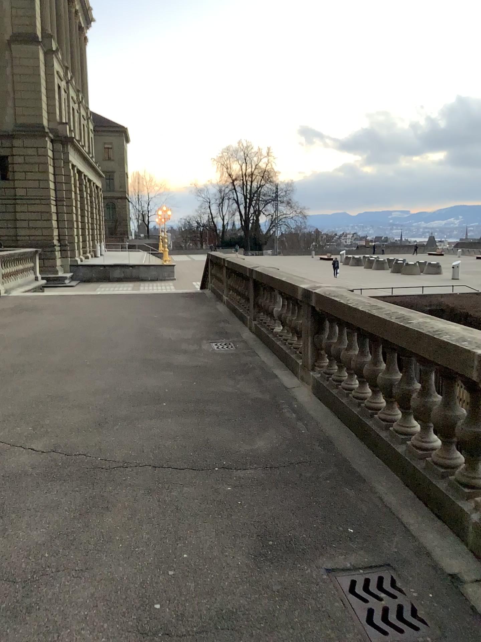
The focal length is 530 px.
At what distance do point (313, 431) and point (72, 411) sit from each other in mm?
2080

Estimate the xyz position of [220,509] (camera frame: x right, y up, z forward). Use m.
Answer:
(-0.11, -1.14, 3.12)

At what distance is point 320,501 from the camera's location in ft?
10.7

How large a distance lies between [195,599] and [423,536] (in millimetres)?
1314

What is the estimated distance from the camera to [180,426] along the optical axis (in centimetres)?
440

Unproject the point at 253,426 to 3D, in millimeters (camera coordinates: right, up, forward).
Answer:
(114, -941, 4473)

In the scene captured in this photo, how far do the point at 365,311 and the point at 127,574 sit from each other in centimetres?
243

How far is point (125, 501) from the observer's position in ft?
10.4

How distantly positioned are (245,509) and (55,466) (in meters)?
1.35

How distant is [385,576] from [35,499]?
2003mm

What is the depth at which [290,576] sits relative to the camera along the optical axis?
257cm

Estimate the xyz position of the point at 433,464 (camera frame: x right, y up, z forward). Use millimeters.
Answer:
(1177, -909, 3238)

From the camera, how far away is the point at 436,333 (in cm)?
312

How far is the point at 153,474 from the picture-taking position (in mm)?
3518

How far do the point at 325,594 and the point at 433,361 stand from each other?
1.47 meters

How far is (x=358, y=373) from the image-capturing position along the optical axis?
4.59m

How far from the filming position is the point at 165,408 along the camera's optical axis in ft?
15.7

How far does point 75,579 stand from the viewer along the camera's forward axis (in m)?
2.46
